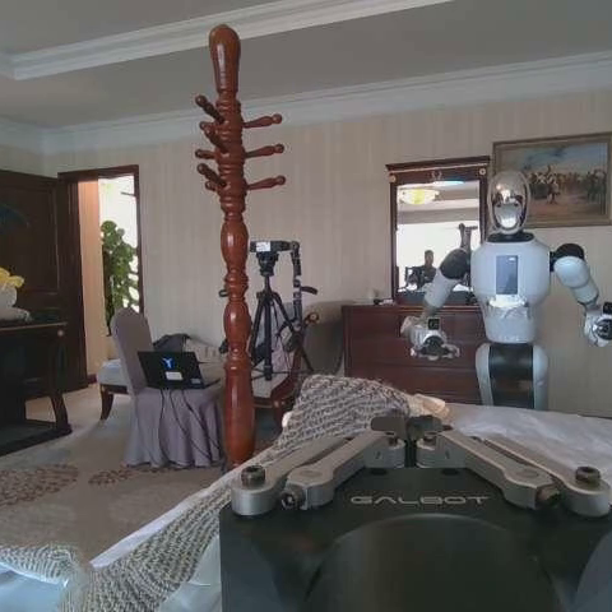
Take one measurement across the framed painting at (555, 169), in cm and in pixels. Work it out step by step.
Actual size ≈ 59.0 cm
Edges: (554, 138), (558, 226)
Size in the image = √((558 - 554)² + (226 - 138)²) = 88 px
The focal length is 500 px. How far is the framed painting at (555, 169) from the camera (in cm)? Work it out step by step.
Distance from the camera = focal length · actual size / size in the image = 500 · 59.0 / 88 = 335.2 cm
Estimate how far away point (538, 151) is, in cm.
338.5
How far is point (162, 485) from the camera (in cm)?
259.7
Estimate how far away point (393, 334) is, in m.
3.366
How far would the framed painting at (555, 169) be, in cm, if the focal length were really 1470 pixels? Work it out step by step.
Distance from the camera = focal length · actual size / size in the image = 1470 · 59.0 / 88 = 985.6 cm
